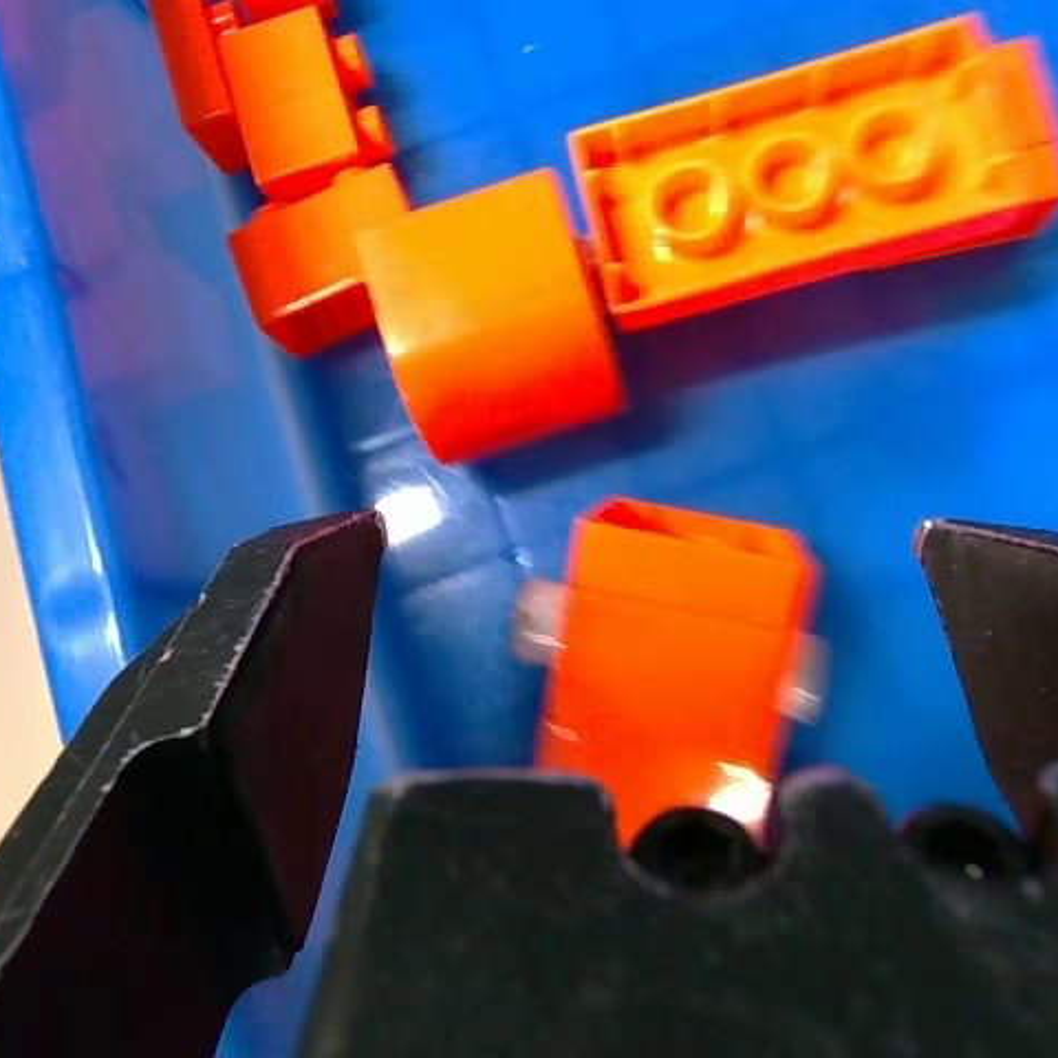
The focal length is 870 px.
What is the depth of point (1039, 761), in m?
0.081
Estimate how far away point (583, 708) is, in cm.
10.8
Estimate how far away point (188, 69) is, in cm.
14.1
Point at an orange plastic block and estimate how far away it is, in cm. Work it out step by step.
Position in the image: (915, 144)
Opposite edges: (800, 67), (849, 269)
Span in pixels = sqrt((849 - 800)^2 + (269 - 67)^2) = 208 px
True span ≈ 3.0 cm
Depth = focal length * true span / span in pixels = 870 * 3.0 / 208 = 12.5 cm
